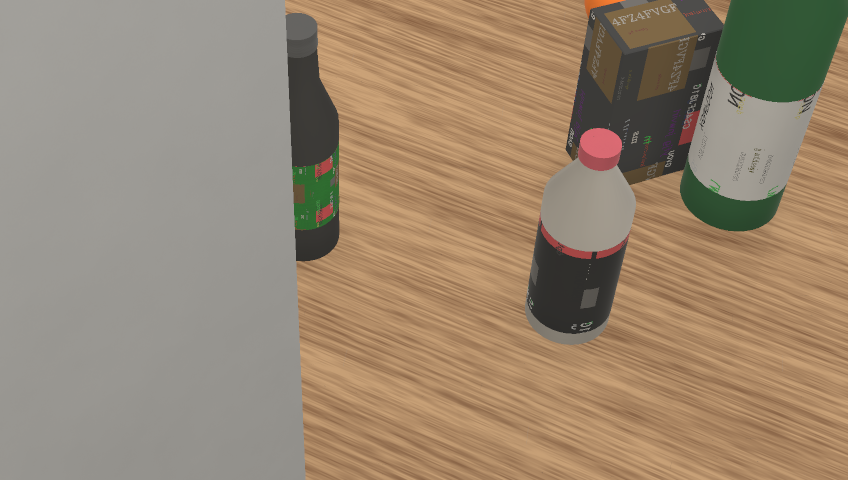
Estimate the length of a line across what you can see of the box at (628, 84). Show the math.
True size ~ 10.7 cm
Endpoints: (578, 76), (702, 98)
Apparent size = sqrt((702 - 578)**2 + (98 - 76)**2) = 126 px
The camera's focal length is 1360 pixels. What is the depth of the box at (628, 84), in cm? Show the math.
Distance from the camera = focal length * true size / apparent size = 1360 * 10.7 / 126 = 115.5 cm
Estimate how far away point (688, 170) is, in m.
1.179
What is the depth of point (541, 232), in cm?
102.6
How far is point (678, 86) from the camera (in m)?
1.132
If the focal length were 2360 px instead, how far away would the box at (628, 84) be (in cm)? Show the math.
Distance from the camera = focal length * true size / apparent size = 2360 * 10.7 / 126 = 200.4 cm
